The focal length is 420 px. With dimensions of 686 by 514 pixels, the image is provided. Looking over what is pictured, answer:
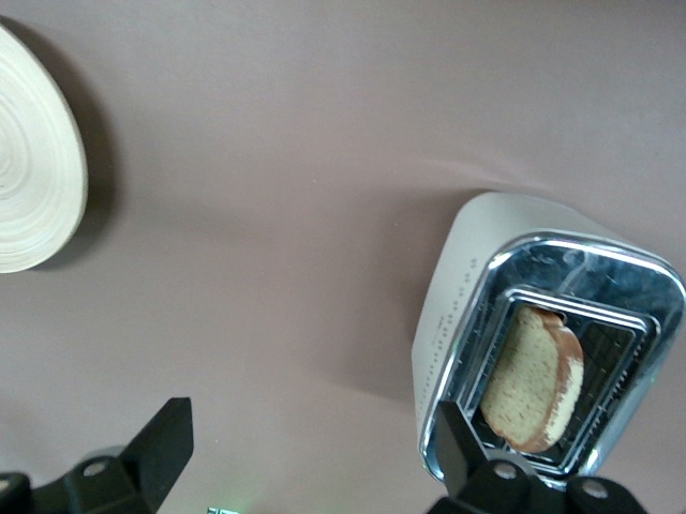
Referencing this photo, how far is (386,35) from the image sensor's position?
1.354 feet

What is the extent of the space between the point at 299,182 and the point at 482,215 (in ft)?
0.678

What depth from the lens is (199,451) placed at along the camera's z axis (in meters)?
0.626

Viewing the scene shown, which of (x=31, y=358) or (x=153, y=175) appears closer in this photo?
(x=153, y=175)

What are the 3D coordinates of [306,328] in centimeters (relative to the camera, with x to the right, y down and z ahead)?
(-5.1, 8.9, 53.4)

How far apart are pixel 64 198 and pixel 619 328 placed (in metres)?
0.555

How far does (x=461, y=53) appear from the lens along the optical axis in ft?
1.348

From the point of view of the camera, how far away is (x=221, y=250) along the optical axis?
51.0cm

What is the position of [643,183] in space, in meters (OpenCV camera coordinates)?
(0.315, -0.080, 0.434)

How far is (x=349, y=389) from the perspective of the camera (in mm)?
559

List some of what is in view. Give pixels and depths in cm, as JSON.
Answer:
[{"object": "bread", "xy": [532, 378], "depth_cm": 30.1}]

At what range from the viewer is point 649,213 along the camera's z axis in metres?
0.443

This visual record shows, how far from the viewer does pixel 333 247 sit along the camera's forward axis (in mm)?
494

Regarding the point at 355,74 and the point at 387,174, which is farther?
the point at 387,174

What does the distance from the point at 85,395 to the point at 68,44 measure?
1.563ft

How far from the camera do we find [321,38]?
1.376 feet

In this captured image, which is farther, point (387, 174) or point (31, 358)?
point (31, 358)

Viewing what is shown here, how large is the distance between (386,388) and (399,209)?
0.799 feet
